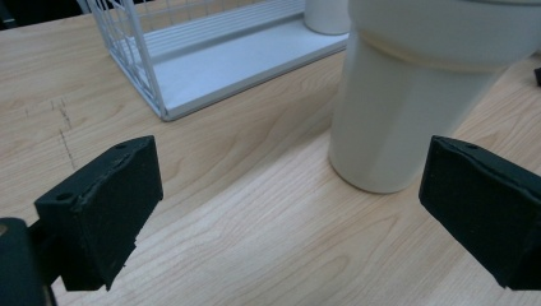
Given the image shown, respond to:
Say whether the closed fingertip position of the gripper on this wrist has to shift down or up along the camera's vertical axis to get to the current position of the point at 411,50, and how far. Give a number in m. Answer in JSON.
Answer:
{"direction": "up", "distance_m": 0.047}

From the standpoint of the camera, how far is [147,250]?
0.17 meters

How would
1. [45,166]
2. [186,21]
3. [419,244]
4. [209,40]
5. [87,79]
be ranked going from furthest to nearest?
[186,21] → [209,40] → [87,79] → [45,166] → [419,244]

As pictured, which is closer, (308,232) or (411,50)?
(411,50)

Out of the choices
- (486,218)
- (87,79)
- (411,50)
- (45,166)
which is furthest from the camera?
(87,79)

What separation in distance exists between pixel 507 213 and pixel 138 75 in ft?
0.95

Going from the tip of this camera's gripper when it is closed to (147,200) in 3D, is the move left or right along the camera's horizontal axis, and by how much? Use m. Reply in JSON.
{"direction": "left", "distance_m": 0.046}

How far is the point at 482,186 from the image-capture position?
66mm

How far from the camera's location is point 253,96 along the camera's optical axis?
0.920ft

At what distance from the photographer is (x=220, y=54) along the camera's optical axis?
0.30 meters

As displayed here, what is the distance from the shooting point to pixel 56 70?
0.30 metres

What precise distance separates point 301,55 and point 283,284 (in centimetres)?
23.5

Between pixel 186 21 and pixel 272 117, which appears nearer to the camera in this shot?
pixel 272 117

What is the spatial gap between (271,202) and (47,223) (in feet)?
0.49

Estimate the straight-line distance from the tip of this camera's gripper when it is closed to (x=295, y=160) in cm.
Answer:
11.4

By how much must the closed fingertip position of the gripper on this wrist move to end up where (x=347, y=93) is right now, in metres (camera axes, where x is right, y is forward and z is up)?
(0.037, 0.057, 0.038)

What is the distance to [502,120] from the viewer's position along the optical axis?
0.901 ft

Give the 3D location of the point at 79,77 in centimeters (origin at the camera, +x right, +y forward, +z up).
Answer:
(-20.2, 29.1, 8.1)

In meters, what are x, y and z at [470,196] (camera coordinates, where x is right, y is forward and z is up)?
(0.051, 0.070, -0.011)

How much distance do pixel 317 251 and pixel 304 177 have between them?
2.26 inches

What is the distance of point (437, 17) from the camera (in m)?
0.11

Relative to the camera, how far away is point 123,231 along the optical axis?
0.07m

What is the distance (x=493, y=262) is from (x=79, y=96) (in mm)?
325

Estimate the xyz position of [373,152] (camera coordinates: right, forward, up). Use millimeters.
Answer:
(65, 175, 1)

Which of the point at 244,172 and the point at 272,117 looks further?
the point at 272,117

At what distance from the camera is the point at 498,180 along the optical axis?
0.06 meters

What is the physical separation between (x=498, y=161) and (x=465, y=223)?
1.8 centimetres
